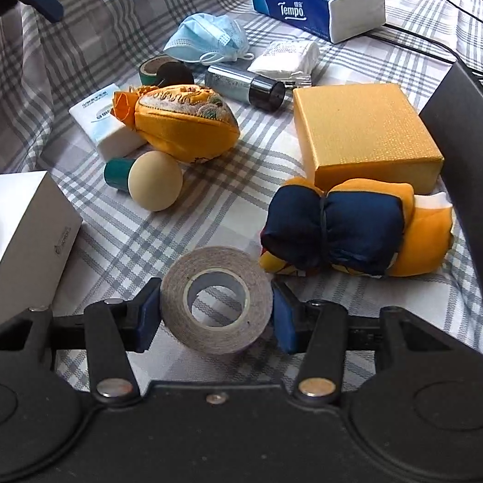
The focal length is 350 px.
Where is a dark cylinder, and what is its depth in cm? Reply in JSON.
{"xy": [246, 88], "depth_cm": 27.1}
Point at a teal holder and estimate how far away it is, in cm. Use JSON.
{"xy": [144, 180], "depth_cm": 20.5}
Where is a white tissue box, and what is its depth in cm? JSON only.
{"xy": [2, 237], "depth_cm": 16.1}
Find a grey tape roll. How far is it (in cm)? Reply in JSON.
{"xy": [216, 299], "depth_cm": 18.1}
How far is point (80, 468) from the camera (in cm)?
3.6
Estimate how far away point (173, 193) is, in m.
0.216
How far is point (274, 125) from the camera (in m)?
0.264
